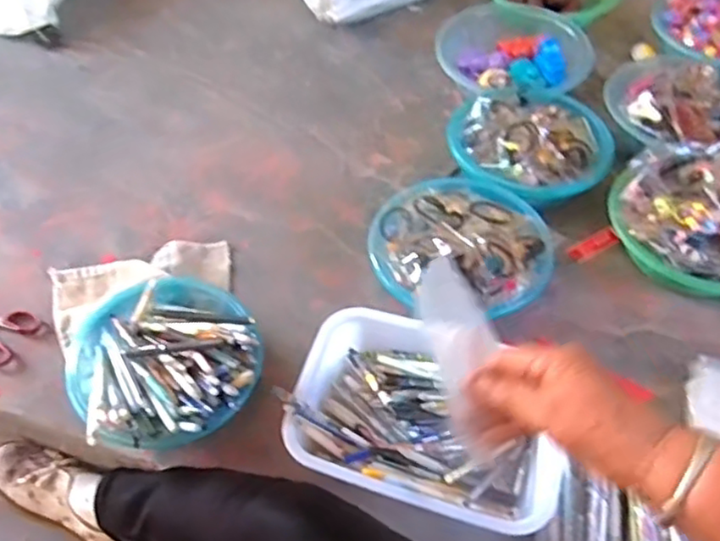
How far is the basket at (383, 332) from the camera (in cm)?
73.9
